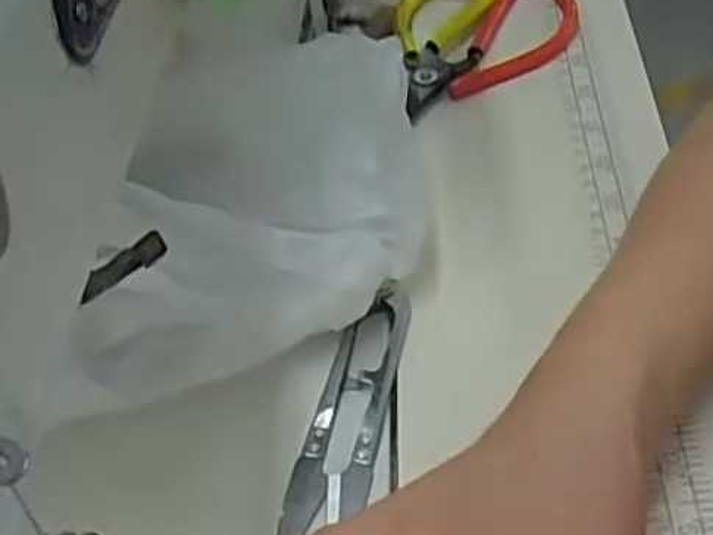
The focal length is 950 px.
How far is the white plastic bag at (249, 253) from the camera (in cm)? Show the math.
Opposite edges: (391, 38), (51, 421)
Real span ~ 17.1 cm
Span in pixels = sqrt((391 - 51)**2 + (421 - 38)**2) = 512 px
Distance from the camera = focal length * real span / span in pixels = 950 * 17.1 / 512 = 31.7 cm
